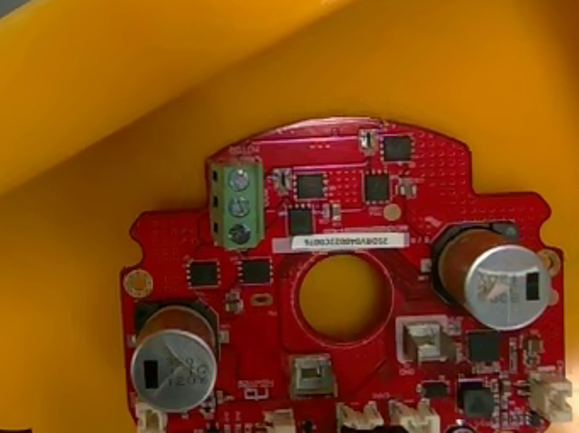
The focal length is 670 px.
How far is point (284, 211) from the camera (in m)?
0.137
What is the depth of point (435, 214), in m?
0.136
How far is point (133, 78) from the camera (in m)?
0.071
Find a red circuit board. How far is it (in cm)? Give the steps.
Pixel: (257, 338)
Opposite edges: (124, 331), (562, 331)
Size in pixels = 562 - 124 = 438 px
True size ≈ 9.1 cm
Depth = focal length · true size / size in pixels = 670 · 9.1 / 438 = 13.9 cm
